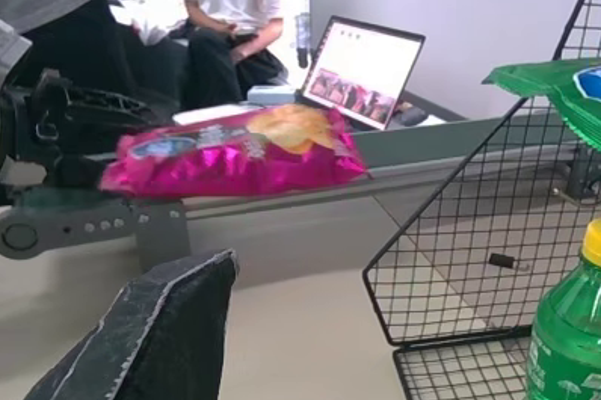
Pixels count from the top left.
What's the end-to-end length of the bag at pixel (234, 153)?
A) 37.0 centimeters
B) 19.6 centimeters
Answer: B
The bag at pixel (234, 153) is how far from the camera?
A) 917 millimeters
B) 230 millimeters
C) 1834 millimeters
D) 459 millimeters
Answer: D
